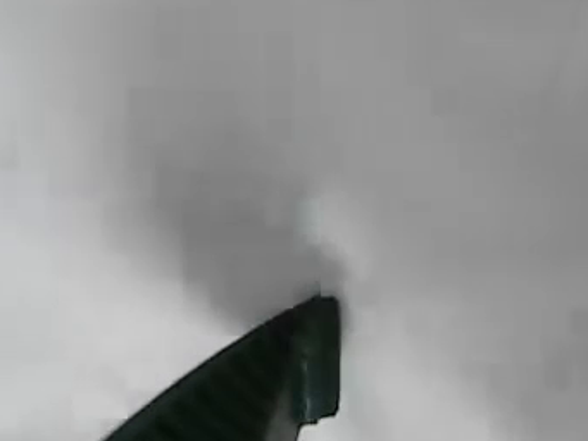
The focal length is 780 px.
> depth of the surface at column 471, row 243
approximately 4.8 inches
> What's the camera's distance to the surface at column 388, row 102?
approximately 4.5 inches
> What's the camera's distance to the surface at column 362, row 295?
approximately 5.1 inches
